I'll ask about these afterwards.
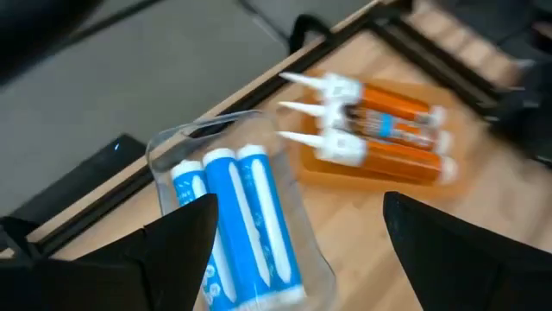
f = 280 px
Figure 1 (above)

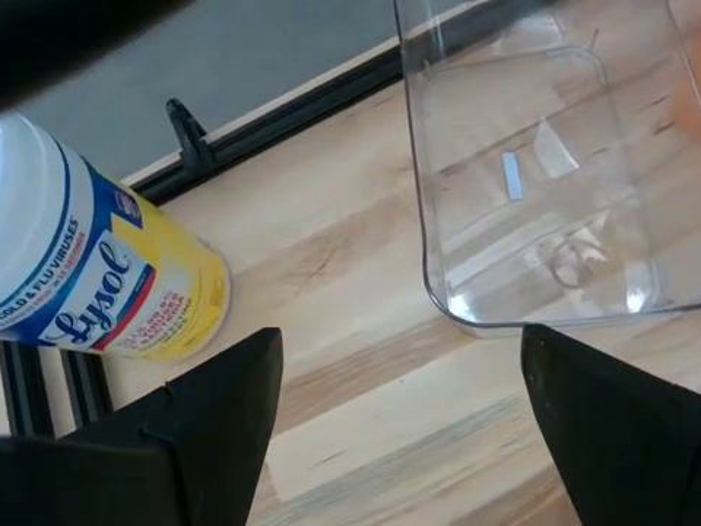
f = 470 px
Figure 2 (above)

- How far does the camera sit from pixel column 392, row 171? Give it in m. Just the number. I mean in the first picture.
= 0.411
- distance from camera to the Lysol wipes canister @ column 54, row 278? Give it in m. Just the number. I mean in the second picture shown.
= 0.224
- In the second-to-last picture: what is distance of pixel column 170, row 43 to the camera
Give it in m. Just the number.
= 1.633
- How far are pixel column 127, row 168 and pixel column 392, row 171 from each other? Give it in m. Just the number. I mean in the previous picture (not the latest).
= 0.395
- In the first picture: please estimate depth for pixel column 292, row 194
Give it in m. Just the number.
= 0.437
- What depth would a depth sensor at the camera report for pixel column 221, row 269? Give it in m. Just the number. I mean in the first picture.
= 0.335
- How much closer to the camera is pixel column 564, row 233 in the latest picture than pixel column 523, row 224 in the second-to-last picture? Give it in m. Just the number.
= 0.112
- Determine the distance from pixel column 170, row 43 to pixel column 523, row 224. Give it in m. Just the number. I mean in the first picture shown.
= 1.754
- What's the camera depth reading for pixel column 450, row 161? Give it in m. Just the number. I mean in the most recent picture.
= 0.385
